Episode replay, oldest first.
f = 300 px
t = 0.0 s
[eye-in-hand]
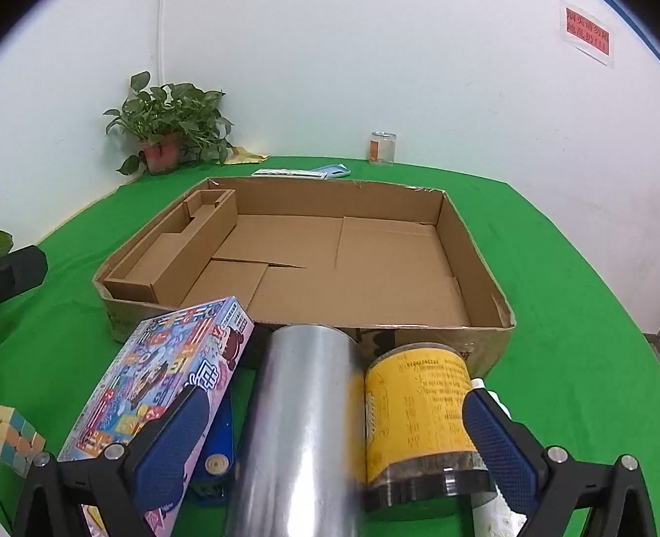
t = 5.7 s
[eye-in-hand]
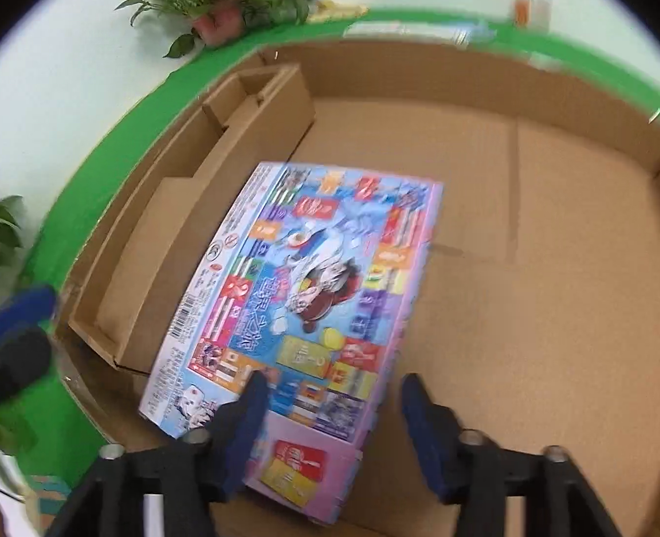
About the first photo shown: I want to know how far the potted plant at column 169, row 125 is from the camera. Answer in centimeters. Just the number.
79.9
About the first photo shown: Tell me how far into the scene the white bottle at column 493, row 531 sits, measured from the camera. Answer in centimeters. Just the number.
11.5
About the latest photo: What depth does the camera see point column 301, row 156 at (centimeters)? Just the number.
24.8
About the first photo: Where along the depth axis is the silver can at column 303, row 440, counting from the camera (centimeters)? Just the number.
14.4
